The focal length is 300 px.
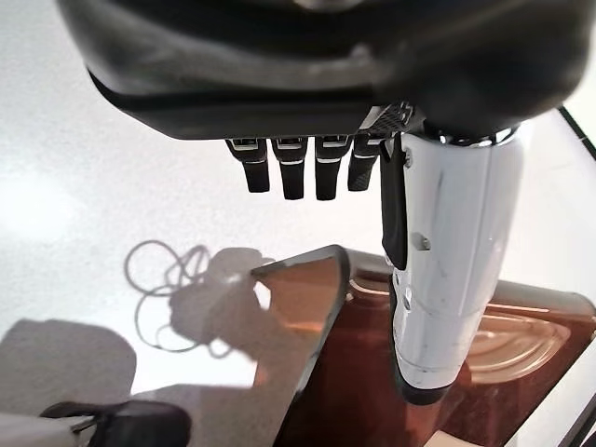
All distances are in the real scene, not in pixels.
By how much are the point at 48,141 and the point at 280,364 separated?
0.504m

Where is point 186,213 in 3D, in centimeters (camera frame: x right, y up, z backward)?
(-20.2, 0.9, -51.0)

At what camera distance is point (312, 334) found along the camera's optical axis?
1.682ft

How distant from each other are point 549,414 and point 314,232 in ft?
2.054

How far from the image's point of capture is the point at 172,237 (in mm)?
486

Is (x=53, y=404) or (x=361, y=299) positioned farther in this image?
(x=53, y=404)

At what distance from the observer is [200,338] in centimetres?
44.8

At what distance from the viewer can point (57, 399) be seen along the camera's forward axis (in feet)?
1.205

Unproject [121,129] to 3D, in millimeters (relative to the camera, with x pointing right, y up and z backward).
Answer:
(-319, 153, -523)

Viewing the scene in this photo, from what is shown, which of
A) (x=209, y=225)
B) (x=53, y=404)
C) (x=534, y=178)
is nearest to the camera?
(x=53, y=404)

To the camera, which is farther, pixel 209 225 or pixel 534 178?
pixel 534 178

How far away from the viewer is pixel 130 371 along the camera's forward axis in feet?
1.324

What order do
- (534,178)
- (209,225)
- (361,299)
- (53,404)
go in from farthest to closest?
1. (534,178)
2. (209,225)
3. (53,404)
4. (361,299)

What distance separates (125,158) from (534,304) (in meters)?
0.578

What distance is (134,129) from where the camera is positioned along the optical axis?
532 millimetres

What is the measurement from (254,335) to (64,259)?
0.952 feet

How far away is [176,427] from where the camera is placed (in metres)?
0.394

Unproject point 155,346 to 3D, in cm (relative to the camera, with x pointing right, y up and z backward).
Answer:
(-21.0, -17.9, -42.4)

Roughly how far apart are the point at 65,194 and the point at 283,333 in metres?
0.395

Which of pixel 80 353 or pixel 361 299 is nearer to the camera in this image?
pixel 361 299

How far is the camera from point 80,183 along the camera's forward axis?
465 millimetres

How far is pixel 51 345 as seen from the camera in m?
0.383

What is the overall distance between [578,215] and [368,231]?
0.864 m
